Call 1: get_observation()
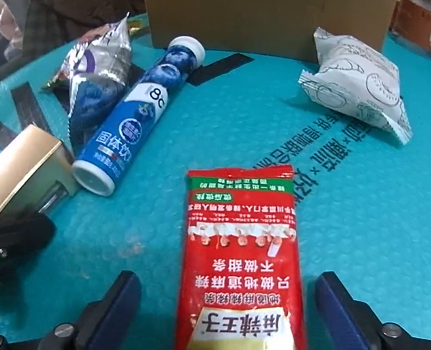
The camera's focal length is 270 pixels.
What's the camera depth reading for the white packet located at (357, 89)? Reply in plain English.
From the lens, the white packet located at (357, 89) is about 15.7 cm away.
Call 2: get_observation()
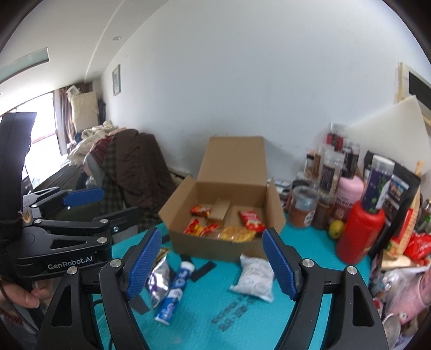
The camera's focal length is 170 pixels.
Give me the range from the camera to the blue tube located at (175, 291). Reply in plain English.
Along the camera's viewing axis, the blue tube located at (175, 291) is 26.5 cm out.
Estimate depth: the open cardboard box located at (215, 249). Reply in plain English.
The z-distance from the camera to the open cardboard box located at (215, 249) is 33.8 cm.
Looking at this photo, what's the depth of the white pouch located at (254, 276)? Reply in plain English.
The distance from the camera to the white pouch located at (254, 276) comes out to 27.5 cm.
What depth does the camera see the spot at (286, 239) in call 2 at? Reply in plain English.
From the lens, the spot at (286, 239) in call 2 is about 40.7 cm away.
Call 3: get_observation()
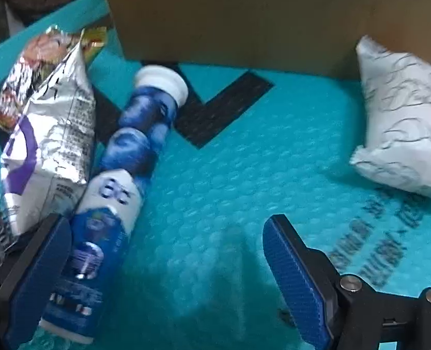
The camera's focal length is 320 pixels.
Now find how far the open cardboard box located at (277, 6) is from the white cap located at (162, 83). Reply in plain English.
As the crow flies, the white cap located at (162, 83) to the open cardboard box located at (277, 6) is 7.9 cm.
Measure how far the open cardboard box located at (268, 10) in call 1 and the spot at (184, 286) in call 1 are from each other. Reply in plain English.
Measured point to point, the open cardboard box located at (268, 10) in call 1 and the spot at (184, 286) in call 1 are 22.3 cm apart.
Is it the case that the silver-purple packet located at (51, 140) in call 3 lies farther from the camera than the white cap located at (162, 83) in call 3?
No
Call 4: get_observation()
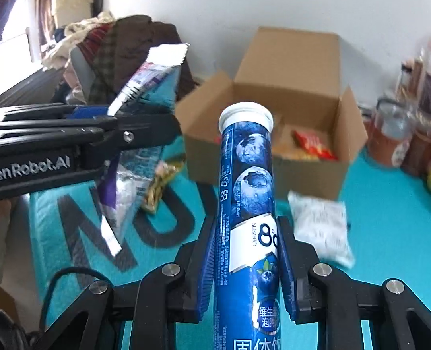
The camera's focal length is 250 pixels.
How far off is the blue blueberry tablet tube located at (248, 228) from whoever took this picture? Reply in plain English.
Relative to the camera, the blue blueberry tablet tube located at (248, 228) sits at a depth of 9.8 cm.
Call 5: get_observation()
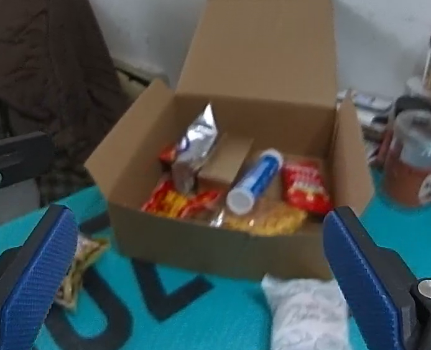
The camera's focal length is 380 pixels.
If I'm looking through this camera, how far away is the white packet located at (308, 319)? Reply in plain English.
The distance between the lens and the white packet located at (308, 319) is 30.6 cm.
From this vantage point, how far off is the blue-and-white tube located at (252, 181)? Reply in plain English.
Looking through the camera, the blue-and-white tube located at (252, 181) is about 41.6 cm away.
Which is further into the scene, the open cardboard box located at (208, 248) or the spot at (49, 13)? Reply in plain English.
Looking at the open cardboard box located at (208, 248) and the spot at (49, 13), the one further back is the spot at (49, 13).
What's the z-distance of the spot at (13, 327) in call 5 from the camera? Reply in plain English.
The picture puts the spot at (13, 327) in call 5 at a depth of 7.4 cm.
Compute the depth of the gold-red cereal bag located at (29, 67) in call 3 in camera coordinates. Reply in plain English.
Seen from the camera, the gold-red cereal bag located at (29, 67) in call 3 lies at a depth of 16.5 cm.
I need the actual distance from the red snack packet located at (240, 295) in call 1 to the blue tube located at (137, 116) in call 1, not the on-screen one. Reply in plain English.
Measured in 3D, the distance from the red snack packet located at (240, 295) in call 1 to the blue tube located at (137, 116) in call 1 is 11.8 cm.
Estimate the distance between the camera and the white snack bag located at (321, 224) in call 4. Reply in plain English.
Along the camera's viewing axis, the white snack bag located at (321, 224) in call 4 is 26.2 cm out.
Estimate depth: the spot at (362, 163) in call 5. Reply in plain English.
In camera coordinates, the spot at (362, 163) in call 5 has a depth of 35.4 cm.
